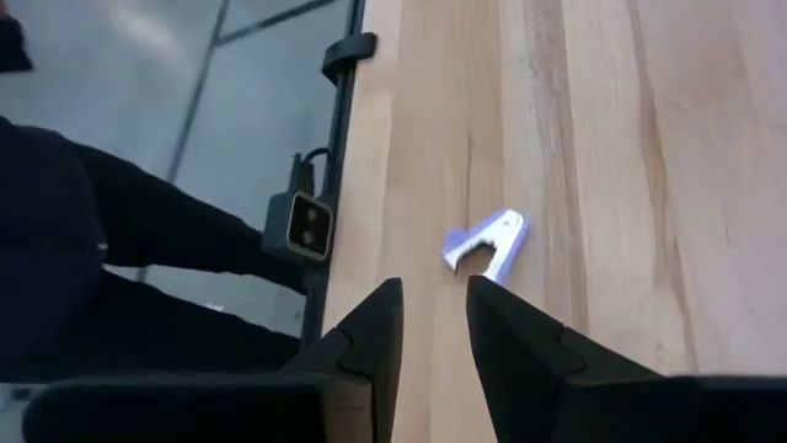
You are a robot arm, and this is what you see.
Input: How far does the hand need to go straight ahead to be even with the remover near [485, 240]?
Output: 135 millimeters
Input: Sideways move to line up with the remover near [485, 240], please.
Output: 46 millimeters right
